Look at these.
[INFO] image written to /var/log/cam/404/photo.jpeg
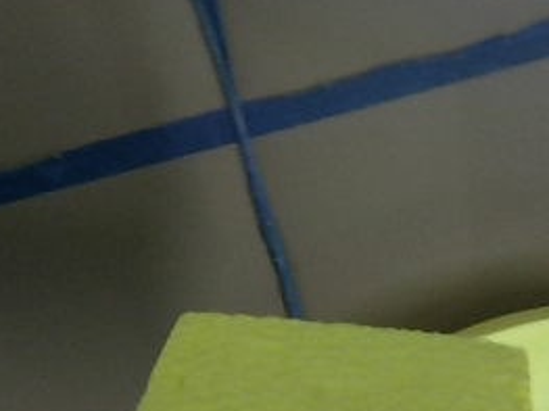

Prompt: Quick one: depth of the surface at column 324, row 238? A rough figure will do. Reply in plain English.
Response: The camera is separated from the surface at column 324, row 238 by 268 millimeters.

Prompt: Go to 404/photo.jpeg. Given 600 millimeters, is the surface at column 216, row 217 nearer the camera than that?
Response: Yes.

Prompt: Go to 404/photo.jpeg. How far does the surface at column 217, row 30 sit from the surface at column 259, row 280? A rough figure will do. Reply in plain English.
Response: Straight-line distance, the surface at column 259, row 280 to the surface at column 217, row 30: 72 millimeters.

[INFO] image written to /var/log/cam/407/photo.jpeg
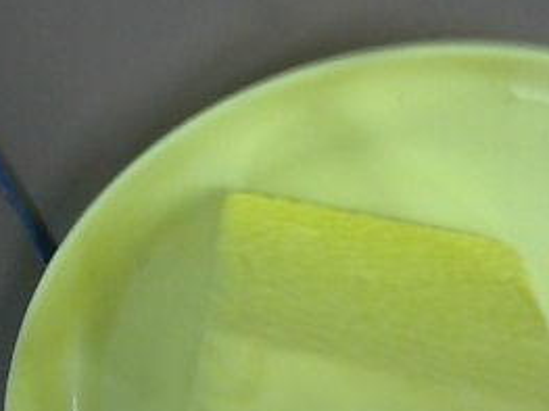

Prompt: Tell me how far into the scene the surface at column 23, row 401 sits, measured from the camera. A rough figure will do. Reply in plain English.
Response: The surface at column 23, row 401 lies at roughly 225 millimeters from the camera.

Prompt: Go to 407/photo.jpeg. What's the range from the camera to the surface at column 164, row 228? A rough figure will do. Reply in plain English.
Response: The z-distance from the camera to the surface at column 164, row 228 is 216 millimeters.

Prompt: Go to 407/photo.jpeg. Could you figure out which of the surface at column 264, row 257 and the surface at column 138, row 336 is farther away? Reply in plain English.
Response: Out of the surface at column 264, row 257 and the surface at column 138, row 336, the one further from the camera is the surface at column 138, row 336.

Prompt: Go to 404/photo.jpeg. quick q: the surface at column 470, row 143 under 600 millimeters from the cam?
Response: Yes.

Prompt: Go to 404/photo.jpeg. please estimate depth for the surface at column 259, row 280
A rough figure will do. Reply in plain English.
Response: The surface at column 259, row 280 is at a depth of 273 millimeters.

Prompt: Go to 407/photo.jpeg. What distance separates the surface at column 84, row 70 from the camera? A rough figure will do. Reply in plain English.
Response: In camera coordinates, the surface at column 84, row 70 has a depth of 209 millimeters.

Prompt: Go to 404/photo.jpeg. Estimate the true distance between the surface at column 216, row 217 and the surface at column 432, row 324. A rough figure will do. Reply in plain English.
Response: distance from the surface at column 216, row 217 to the surface at column 432, row 324 is roughly 70 millimeters

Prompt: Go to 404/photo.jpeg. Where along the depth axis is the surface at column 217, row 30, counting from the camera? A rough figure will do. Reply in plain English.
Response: The distance from the camera to the surface at column 217, row 30 is 245 millimeters.

